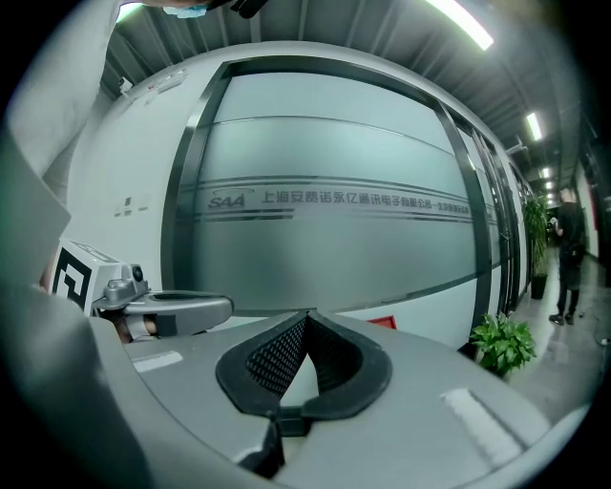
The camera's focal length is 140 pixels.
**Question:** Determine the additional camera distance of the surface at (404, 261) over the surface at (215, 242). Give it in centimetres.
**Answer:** 10.0

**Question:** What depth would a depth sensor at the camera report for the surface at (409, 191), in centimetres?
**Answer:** 74.3

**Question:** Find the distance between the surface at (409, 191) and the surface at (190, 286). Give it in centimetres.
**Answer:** 127.7

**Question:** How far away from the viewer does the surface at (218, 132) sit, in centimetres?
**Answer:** 64.1

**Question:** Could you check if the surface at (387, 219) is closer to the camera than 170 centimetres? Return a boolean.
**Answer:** true

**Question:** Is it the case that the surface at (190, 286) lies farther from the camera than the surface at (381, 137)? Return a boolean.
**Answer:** false

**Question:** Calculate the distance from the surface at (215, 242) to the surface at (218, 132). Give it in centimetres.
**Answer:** 64.6

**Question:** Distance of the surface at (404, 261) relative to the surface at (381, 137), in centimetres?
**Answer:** 79.2

